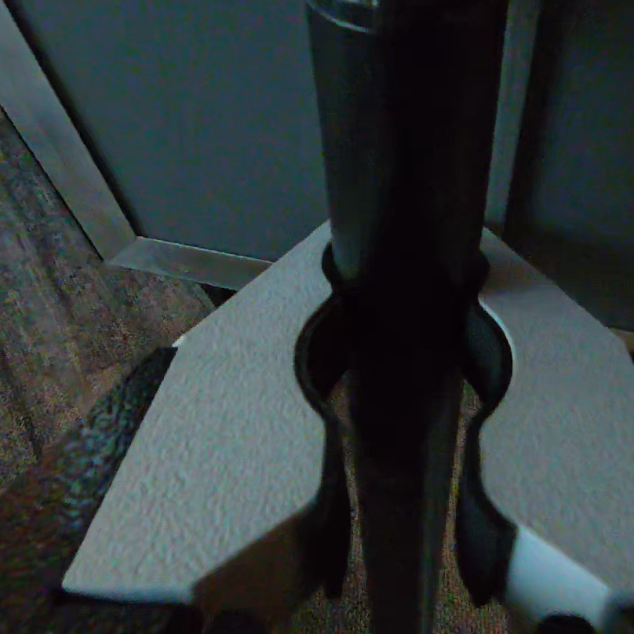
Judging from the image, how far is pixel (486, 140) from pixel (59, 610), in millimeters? 70 millimetres
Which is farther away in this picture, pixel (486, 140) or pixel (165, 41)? pixel (165, 41)
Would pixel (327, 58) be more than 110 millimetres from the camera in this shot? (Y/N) N
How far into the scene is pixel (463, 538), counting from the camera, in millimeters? 77 millimetres
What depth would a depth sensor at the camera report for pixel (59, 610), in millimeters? 68 millimetres
